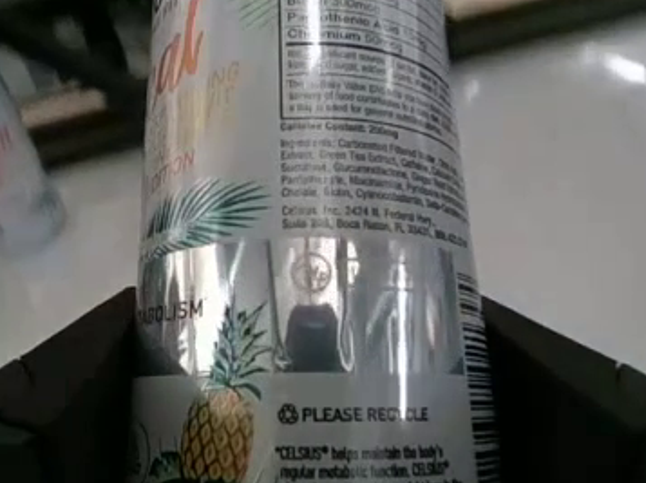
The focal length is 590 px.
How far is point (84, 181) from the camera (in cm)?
46.8
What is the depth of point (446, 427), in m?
0.072
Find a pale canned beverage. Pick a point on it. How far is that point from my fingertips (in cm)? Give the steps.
Where the fingertips would meet: at (302, 316), depth ≈ 10.9 cm
Pale canned beverage: at (313, 431), depth ≈ 6.8 cm
Ahead = object depth − fingertip depth = 6.8 − 10.9 = -4.1 cm
Right of the fingertips ≈ -0.2 cm
Down from the fingertips ≈ 0.7 cm
Straight-line distance = √(ahead² + right² + down²) = √((-4.1)² + (-0.2)² + 0.7²) = 4.2 cm
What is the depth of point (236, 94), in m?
0.085
